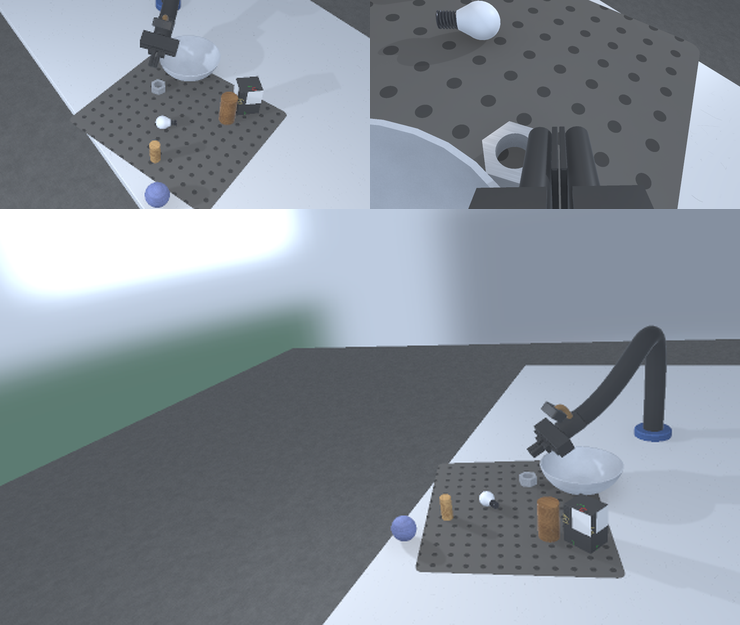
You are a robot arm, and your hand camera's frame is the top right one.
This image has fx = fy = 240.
Relative to the nut at (498, 144), the point at (531, 111) is further back by 3.8 cm.
From the bulb at (471, 20) to the nut at (498, 144) it is 11.9 cm.
Measured point to point, the point at (471, 49) and the point at (622, 82) are 14.9 cm apart.
Between the point at (727, 187) and the point at (614, 69), the distance is 13.7 cm.
The depth of the point at (511, 62) is 22.6 cm.
Checking the point at (471, 49) against the point at (727, 187), the farther from the camera turns out to be the point at (471, 49).
The bulb at (471, 20) sits 21.1 cm from the camera.
